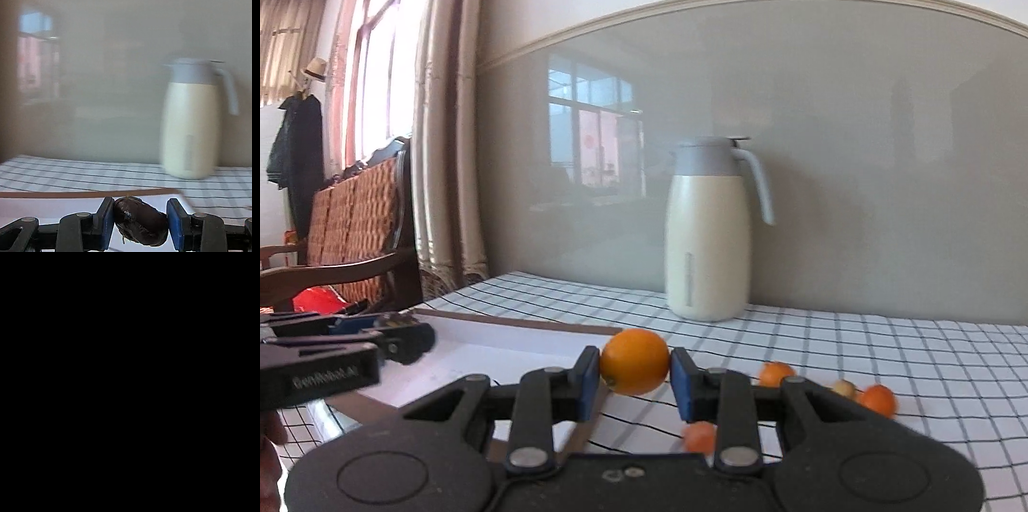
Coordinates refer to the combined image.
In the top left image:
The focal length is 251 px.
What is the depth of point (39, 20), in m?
0.636
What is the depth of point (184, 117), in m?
0.540
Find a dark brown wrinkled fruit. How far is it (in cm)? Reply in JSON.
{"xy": [141, 225], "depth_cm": 12.7}
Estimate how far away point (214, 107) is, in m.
0.549
